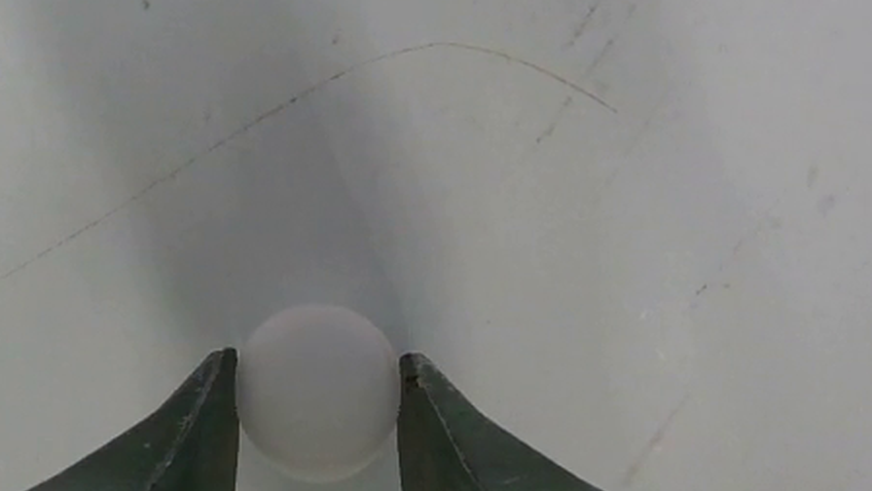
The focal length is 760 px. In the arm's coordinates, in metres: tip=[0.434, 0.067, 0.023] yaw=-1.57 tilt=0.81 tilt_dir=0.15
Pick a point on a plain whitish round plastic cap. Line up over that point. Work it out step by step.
Plain whitish round plastic cap: pixel (320, 369)
Where the gripper would land: (319, 371)
Error right in the picture ≈ 0.002 m
Error up in the picture ≈ 0.002 m
Picture right, in the arm's axes = (cos(yaw), sin(yaw)) = (cos(-1.57), sin(-1.57)) = (0.001, -1.000)
Picture up, in the arm's axes = (-sin(yaw), cos(yaw)) = (1.000, 0.001)
Move = error right × picture right + error up × picture up = 0.002 × (0.001, -1.000) + 0.002 × (1.000, 0.001) = (0.002, -0.002) m
New position = tip + move = (0.434, 0.067) + (0.002, -0.002) = (0.436, 0.065) m
Length of the move = √(0.002² + (-0.002)²) = 0.003 m
Already lined up (within 0.02 m)? 0.003 < 0.02, so yes
